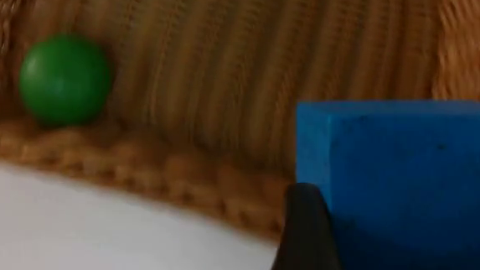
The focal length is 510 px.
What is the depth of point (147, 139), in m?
0.259
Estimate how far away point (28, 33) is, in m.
0.277
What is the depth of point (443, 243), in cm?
10.1
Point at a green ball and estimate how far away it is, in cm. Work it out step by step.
Location: (65, 79)
Opposite edges: (66, 34), (66, 126)
Apparent size = 126 − 34 = 92 px
Real size ≈ 4.3 cm
Distance = focal length × real size / apparent size = 510 × 4.3 / 92 = 23.8 cm
